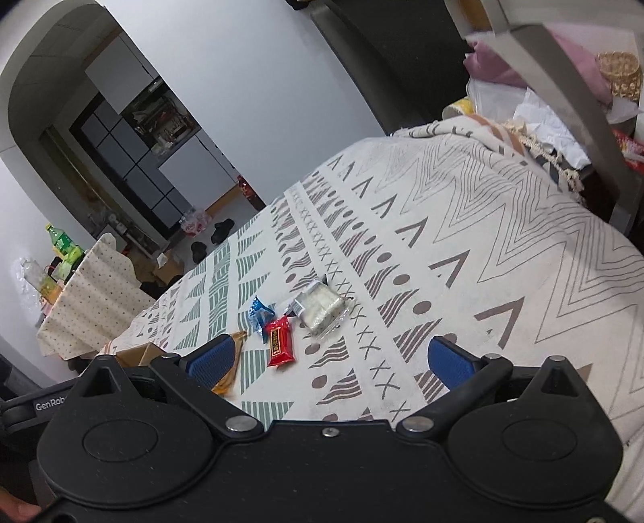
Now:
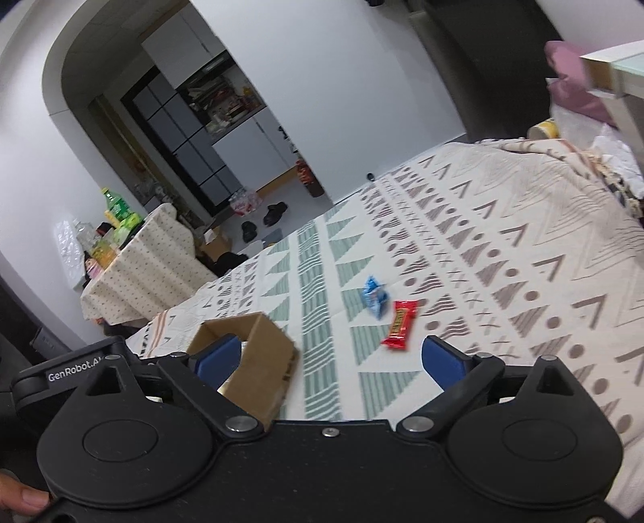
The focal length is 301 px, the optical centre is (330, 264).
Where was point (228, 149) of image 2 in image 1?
[174, 170]
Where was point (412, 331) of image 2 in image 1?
[295, 355]
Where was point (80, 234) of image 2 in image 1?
[27, 273]
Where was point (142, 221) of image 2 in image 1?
[83, 254]
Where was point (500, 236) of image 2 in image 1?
[395, 236]
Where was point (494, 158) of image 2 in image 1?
[397, 148]
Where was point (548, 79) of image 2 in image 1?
[466, 55]
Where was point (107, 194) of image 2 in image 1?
[50, 230]
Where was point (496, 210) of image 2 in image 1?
[394, 206]
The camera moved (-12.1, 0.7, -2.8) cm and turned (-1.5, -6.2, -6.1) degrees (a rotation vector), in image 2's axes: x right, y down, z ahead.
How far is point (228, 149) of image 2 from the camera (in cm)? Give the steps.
In image 1: (174, 170)
Lens distortion: too large to triangulate
Estimated depth: about 258.0 cm
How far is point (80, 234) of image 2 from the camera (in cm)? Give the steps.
In image 1: (27, 273)
Lens distortion: too large to triangulate
Estimated depth: about 81.4 cm
